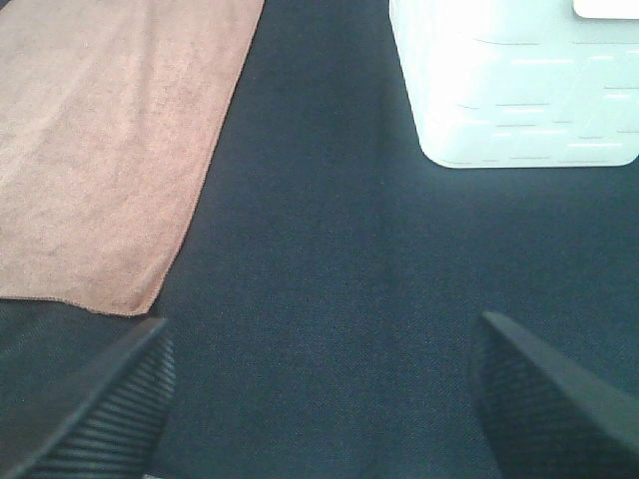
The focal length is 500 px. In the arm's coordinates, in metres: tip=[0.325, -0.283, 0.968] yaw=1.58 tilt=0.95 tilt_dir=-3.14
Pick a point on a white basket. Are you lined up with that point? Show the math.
White basket: at (510, 90)
Going straight down, the gripper lands at: (309, 475)
Offset right in the picture ≈ 0.154 m
Offset up in the picture ≈ 0.260 m
Picture right, in the arm's axes = (cos(yaw), sin(yaw)) = (cos(1.58), sin(1.58)) = (-0.009, 1.000)
Picture up, in the arm's axes = (-sin(yaw), cos(yaw)) = (-1.000, -0.009)
Move = offset right × picture right + offset up × picture up = 0.154 × (-0.009, 1.000) + 0.260 × (-1.000, -0.009) = (-0.261, 0.152) m
Goal = tip + move = (0.325, -0.283) + (-0.261, 0.152) = (0.064, -0.131) m
Distance to move = √((-0.261)² + 0.152²) = 0.302 m
Lined up (within 0.02 m)? 0.302 ≥ 0.02, so no
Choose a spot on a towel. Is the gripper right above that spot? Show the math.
Towel: at (109, 141)
Going straight down, the gripper lands at: (309, 475)
Offset right in the picture ≈ -0.190 m
Offset up in the picture ≈ 0.290 m
Picture right, in the arm's axes = (cos(yaw), sin(yaw)) = (cos(1.58), sin(1.58)) = (-0.009, 1.000)
Picture up, in the arm's axes = (-sin(yaw), cos(yaw)) = (-1.000, -0.009)
Move = offset right × picture right + offset up × picture up = -0.190 × (-0.009, 1.000) + 0.290 × (-1.000, -0.009) = (-0.288, -0.193) m
Goal = tip + move = (0.325, -0.283) + (-0.288, -0.193) = (0.037, -0.476) m
Distance to move = √((-0.288)² + (-0.193)²) = 0.347 m
Lined up (within 0.02 m)? 0.347 ≥ 0.02, so no
